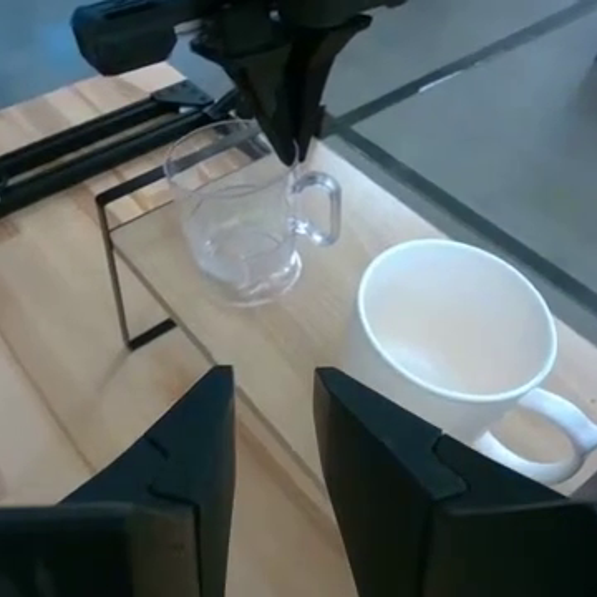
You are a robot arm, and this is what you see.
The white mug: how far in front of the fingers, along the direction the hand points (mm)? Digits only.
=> 159
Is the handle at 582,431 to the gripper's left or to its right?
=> right
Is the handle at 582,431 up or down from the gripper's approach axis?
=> down
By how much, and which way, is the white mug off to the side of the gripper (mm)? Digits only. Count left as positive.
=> -99
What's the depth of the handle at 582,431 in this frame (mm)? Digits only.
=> 216
